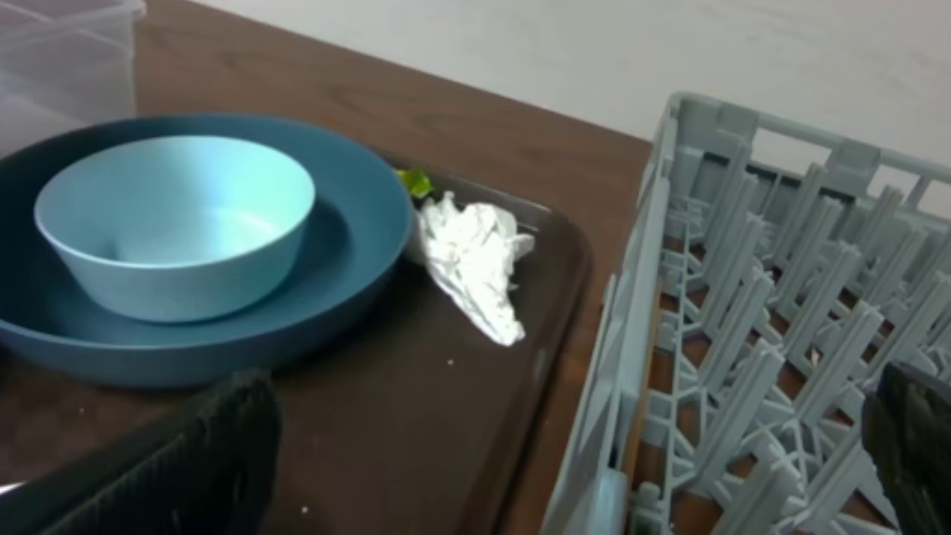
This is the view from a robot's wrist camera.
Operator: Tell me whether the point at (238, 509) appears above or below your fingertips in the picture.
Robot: Below
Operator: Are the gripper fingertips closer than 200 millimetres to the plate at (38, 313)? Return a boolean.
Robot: False
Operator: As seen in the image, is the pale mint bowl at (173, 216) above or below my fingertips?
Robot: Above
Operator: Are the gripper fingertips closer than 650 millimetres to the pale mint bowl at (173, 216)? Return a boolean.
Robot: True
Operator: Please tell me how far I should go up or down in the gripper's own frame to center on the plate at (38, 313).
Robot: Down: 88 millimetres
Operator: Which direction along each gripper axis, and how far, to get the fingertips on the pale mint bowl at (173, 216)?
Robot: Left: 225 millimetres / down: 81 millimetres / forward: 234 millimetres
